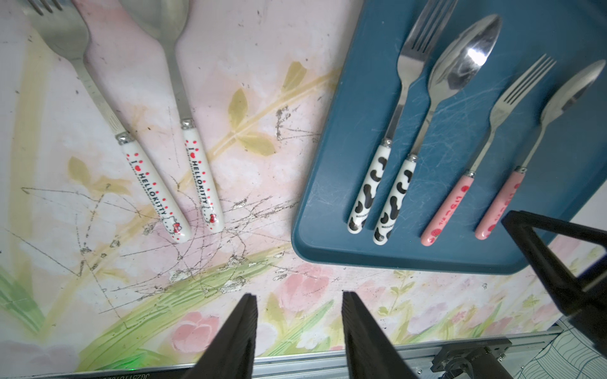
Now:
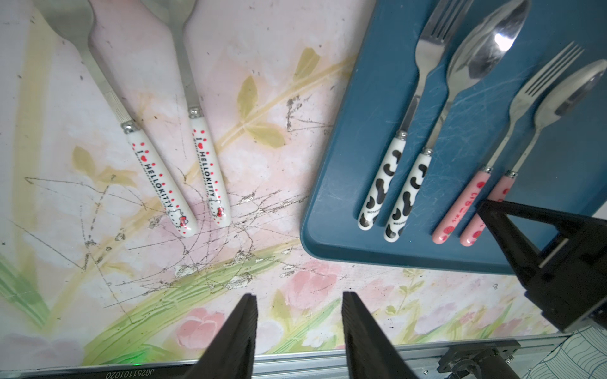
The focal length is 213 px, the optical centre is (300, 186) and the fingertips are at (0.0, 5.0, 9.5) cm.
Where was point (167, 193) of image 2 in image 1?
[160, 201]
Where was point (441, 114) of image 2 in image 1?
[425, 122]
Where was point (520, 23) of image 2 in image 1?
[494, 38]
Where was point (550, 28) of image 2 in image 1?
[524, 41]
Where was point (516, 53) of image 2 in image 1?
[493, 65]
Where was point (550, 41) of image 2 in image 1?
[525, 53]
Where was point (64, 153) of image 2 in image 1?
[60, 163]
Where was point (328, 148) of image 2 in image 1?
[316, 155]
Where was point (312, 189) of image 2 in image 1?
[302, 194]
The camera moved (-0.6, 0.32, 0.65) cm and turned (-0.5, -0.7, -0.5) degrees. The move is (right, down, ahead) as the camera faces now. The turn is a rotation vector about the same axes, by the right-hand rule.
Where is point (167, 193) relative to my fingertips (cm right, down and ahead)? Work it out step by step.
Match in image 1: (160, 201)
Lens distortion: small
Without the rotation = (160, 201) rotated by (0.5, 0.7, 0.5) degrees = (164, 198)
Disparity in y = 198 - 193 = 5 px, too small to triangulate
Depth ≈ 15.0 cm
Right of the camera = (x - centre x) · depth / focal length = (167 - 300) · 15.0 / 213 = -9.4 cm
Down from the camera = (y - centre y) · depth / focal length = (193 - 186) · 15.0 / 213 = 0.5 cm
From the fingertips = (right, down, depth) - fingertips = (-9.4, 0.5, 15.0) - (0.0, 5.0, 9.5) = (-9.4, -4.5, 5.5) cm
Between the fingers? no
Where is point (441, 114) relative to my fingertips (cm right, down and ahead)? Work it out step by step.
Match in image 1: (425, 122)
Lens distortion: small
Without the rotation = (425, 122) rotated by (0.5, 0.7, 0.5) degrees = (429, 121)
Disparity in x = 429 - 441 = -12 px
Pixels from centre = 429 - 300 = 129 px
Depth = (focal length · move right - pixels from centre · move ahead) / disparity = (213 · (-0.6) - 129 · 0.65) / (-12) = (-127.8 - 83.85) / (-12) = -211.65 / (-12) = 17.6 cm
Right of the camera ≈ 11.7 cm
Down from the camera ≈ -5.6 cm
From the fingertips = (right, down, depth) - fingertips = (11.7, -5.6, 17.6) - (0.0, 5.0, 9.5) = (11.7, -10.6, 8.1) cm
Between the fingers? no
